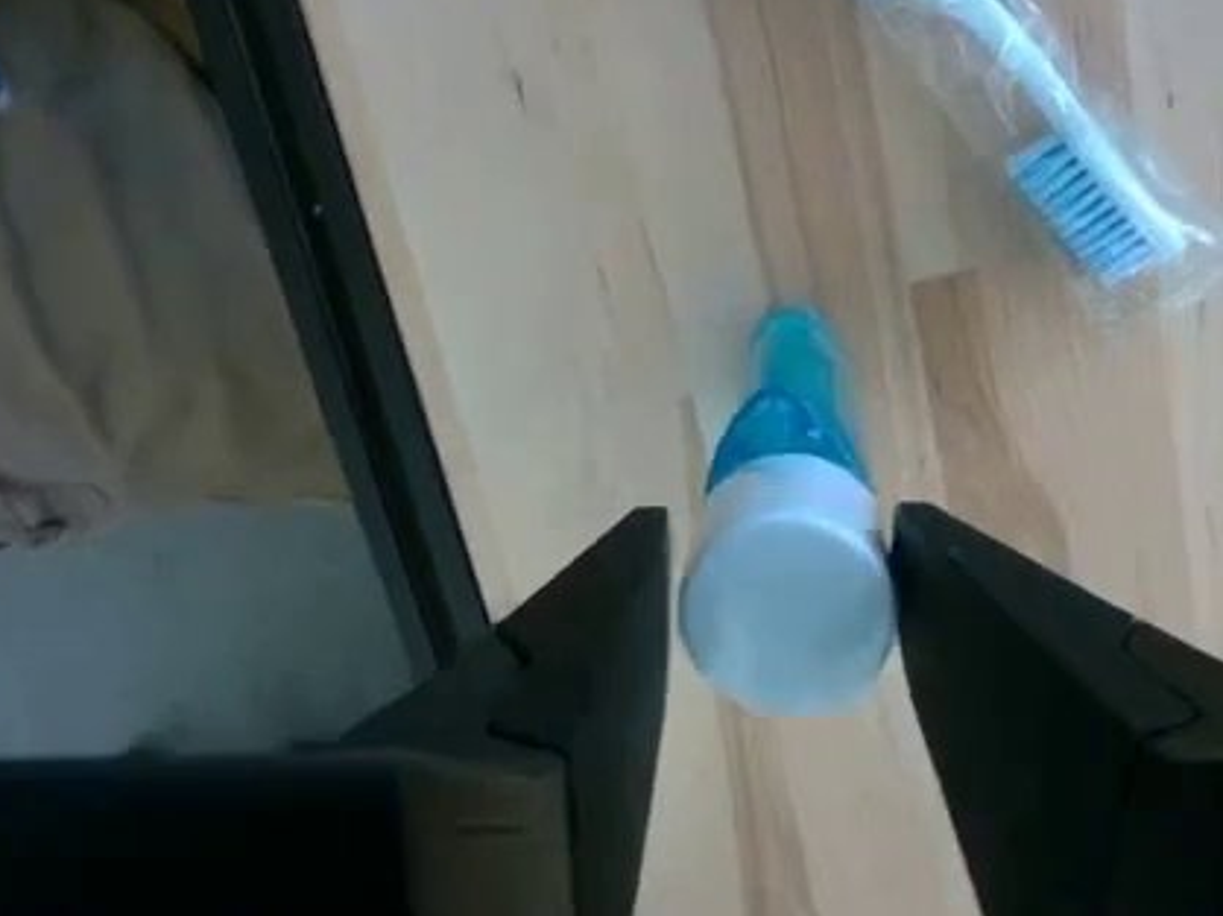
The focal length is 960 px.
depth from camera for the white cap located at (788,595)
It's 9.7 centimeters away.

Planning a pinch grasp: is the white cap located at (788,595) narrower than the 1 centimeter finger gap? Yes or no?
no

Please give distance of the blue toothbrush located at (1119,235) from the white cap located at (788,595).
About 10.3 centimeters.

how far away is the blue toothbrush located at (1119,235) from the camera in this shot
Maybe 16.4 centimeters.

